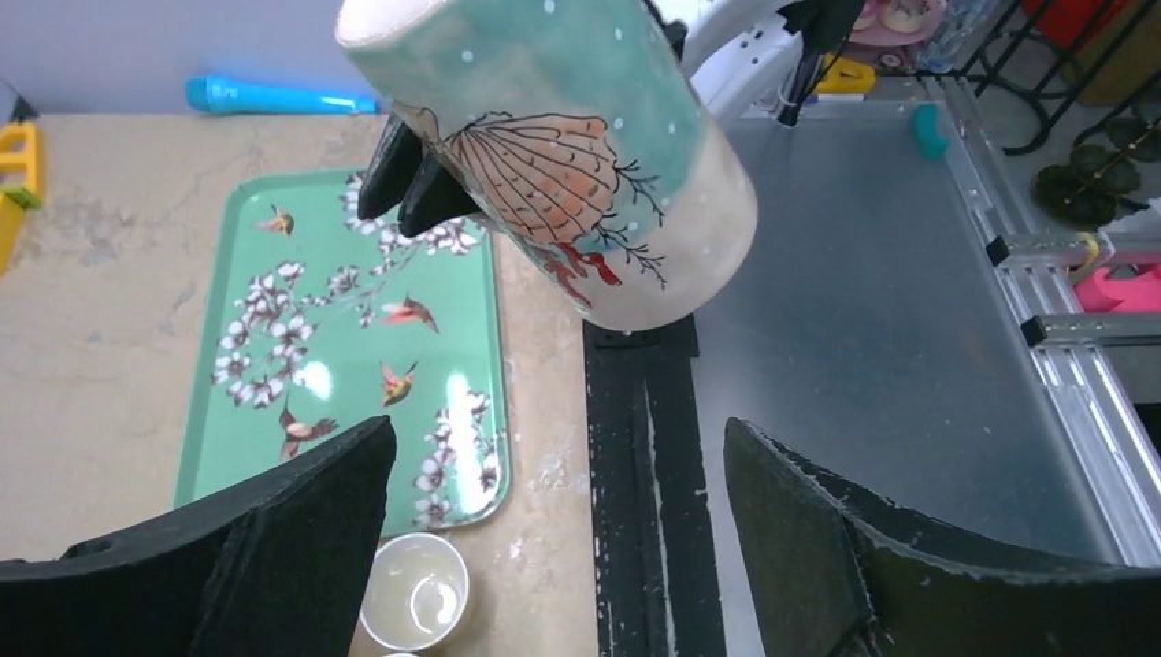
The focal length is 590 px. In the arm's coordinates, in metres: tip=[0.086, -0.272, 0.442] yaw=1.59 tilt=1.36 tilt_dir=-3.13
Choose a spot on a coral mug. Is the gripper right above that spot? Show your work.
Coral mug: at (538, 85)
Spot straight below the gripper: (565, 599)
Offset right in the picture: about -0.007 m
Offset up in the picture: about 0.082 m
Picture right, in the arm's axes = (cos(yaw), sin(yaw)) = (cos(1.59), sin(1.59)) = (-0.019, 1.000)
Picture up, in the arm's axes = (-sin(yaw), cos(yaw)) = (-1.000, -0.019)
Move = offset right * picture right + offset up * picture up = -0.007 * (-0.019, 1.000) + 0.082 * (-1.000, -0.019) = (-0.082, -0.009) m
New position = tip + move = (0.086, -0.272) + (-0.082, -0.009) = (0.004, -0.281) m
Distance to move = sqrt((-0.082)^2 + (-0.009)^2) = 0.082 m
Lined up (within 0.02 m)? 0.082 >= 0.02, so no
